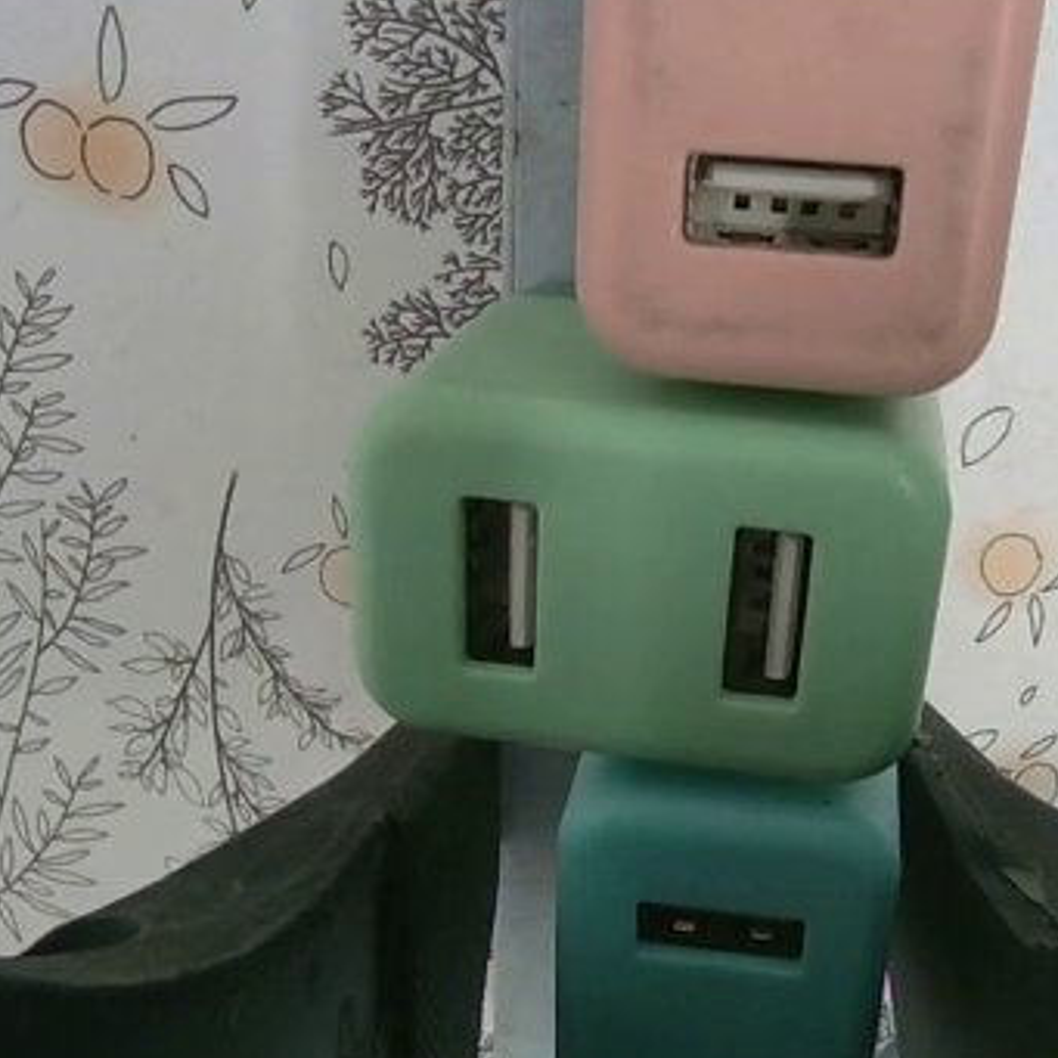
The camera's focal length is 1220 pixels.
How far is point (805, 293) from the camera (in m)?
0.073
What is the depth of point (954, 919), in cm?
9.4
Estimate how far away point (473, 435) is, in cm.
7.8
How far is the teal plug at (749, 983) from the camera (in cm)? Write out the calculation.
Physical size ≈ 2.5 cm
Edge pixels: (555, 974), (878, 990)
Apparent size = sqrt((878 - 555)^2 + (990 - 974)^2) = 323 px
Distance = focal length * physical size / apparent size = 1220 * 2.5 / 323 = 9.4 cm
